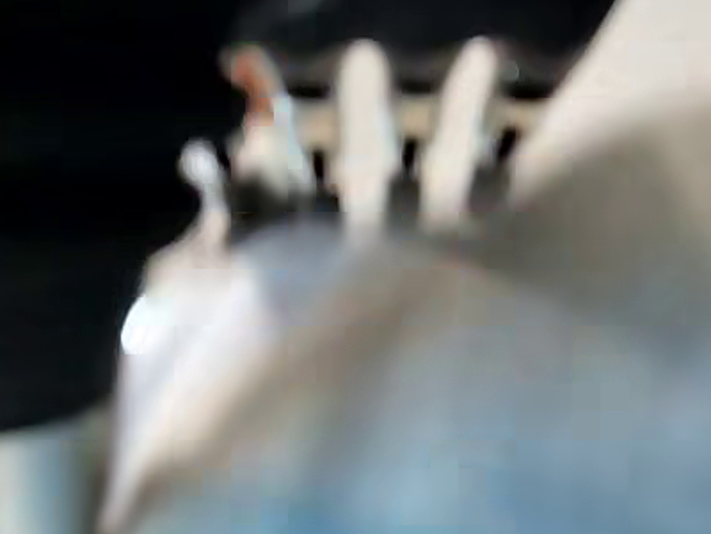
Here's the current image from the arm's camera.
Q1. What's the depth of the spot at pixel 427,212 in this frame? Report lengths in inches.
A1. Close to 6.9 in.

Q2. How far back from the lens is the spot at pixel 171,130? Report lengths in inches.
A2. About 3.1 in.

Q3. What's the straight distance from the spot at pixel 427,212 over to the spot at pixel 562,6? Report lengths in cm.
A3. Straight line: 8.4 cm.

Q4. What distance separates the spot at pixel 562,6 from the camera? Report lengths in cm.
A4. 9.5 cm, roughly.

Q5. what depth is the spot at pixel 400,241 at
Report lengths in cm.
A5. It's 13.4 cm away.

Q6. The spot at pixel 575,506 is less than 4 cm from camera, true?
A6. no

